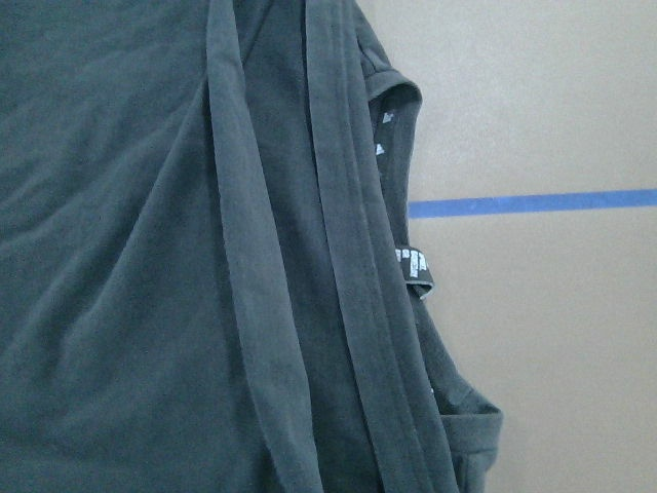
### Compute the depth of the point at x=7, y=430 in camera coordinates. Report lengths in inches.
8.8 inches

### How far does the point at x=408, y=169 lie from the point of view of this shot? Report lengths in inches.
10.2 inches

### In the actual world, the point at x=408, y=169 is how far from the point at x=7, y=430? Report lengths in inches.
9.3 inches

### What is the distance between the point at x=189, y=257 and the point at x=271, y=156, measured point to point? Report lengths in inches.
2.8 inches

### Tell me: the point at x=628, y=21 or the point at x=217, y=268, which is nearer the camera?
the point at x=217, y=268

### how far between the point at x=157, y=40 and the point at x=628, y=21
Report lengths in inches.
11.6 inches

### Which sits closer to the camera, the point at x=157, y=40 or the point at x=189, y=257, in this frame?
the point at x=189, y=257

